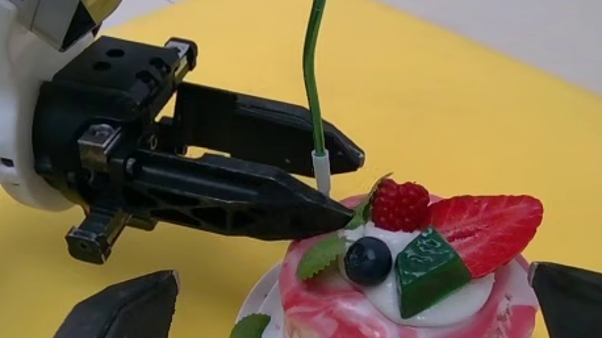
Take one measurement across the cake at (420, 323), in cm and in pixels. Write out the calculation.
Physical size: about 8.1 cm
Edges: (282, 307), (530, 337)
Size in the image = sqrt((530 - 282)^2 + (337 - 307)^2) = 250 px
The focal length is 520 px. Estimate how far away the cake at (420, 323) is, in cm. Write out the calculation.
Distance = focal length * physical size / size in the image = 520 * 8.1 / 250 = 16.8 cm
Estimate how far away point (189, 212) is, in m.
0.169
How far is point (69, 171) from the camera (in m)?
0.170
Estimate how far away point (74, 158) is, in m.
0.167
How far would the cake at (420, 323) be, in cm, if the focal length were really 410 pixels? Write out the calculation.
Distance = focal length * physical size / size in the image = 410 * 8.1 / 250 = 13.3 cm
